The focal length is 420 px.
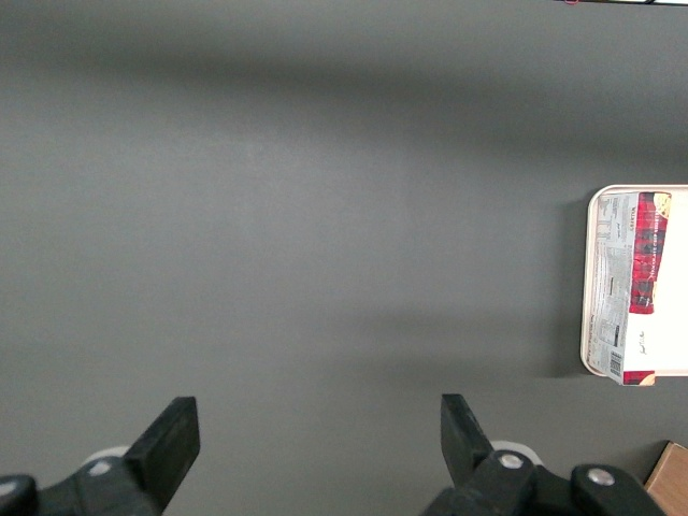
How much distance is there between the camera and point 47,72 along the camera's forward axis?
53.7 cm

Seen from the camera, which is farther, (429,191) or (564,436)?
(564,436)

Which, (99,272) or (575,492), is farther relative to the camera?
(99,272)

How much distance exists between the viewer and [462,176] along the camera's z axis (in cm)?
56.6

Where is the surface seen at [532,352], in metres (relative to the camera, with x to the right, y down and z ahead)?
(0.265, 0.126, 0.592)

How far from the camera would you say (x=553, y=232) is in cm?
57.5

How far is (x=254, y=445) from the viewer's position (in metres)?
0.60

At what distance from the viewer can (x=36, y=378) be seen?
0.58 meters

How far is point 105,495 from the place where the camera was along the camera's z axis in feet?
0.28

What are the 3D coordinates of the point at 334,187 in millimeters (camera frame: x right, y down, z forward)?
(-16, -103, 564)

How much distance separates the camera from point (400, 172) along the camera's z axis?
0.56 metres

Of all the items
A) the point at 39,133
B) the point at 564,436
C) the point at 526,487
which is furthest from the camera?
the point at 564,436

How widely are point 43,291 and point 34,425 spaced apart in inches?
7.68

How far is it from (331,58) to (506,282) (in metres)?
0.39

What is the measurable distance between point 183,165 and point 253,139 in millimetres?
100

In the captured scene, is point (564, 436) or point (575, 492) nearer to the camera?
point (575, 492)

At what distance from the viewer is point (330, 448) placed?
60.6 cm

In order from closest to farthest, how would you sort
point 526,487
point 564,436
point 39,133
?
point 526,487
point 39,133
point 564,436

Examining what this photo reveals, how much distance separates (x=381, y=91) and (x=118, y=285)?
17.42 inches

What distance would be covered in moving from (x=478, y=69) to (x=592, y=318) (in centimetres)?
37.4

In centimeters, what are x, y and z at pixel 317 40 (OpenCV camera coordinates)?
(-3.8, -29.2, 54.3)

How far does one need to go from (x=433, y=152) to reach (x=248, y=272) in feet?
0.98

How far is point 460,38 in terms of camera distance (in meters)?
0.54
